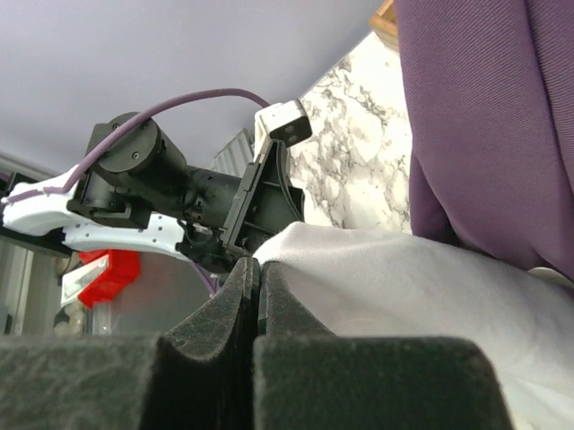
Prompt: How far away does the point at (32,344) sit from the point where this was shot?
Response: 3 cm.

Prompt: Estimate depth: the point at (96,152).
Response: 31 cm.

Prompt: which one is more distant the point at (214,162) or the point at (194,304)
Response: The point at (214,162).

